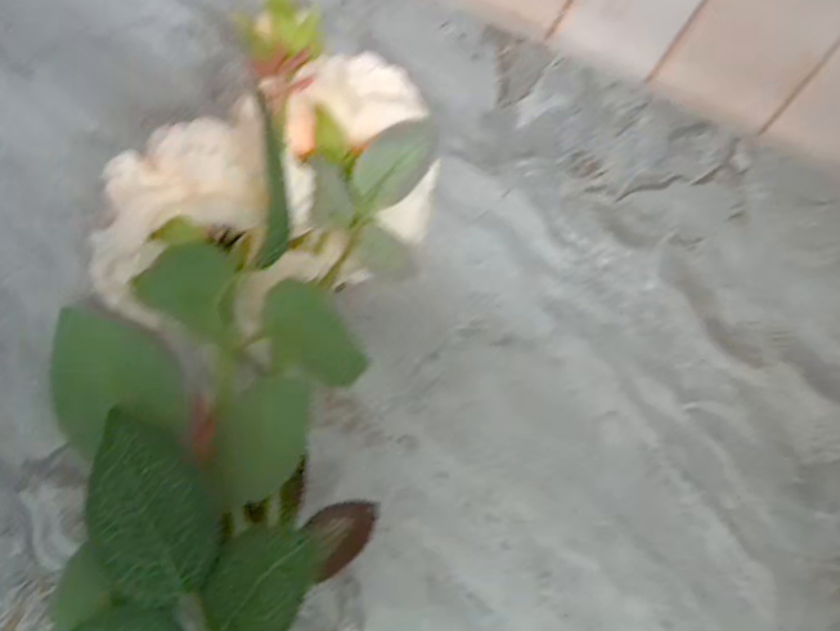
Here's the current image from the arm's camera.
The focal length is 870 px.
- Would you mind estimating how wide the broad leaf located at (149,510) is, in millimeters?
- 33 mm
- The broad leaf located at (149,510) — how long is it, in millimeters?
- 49 mm
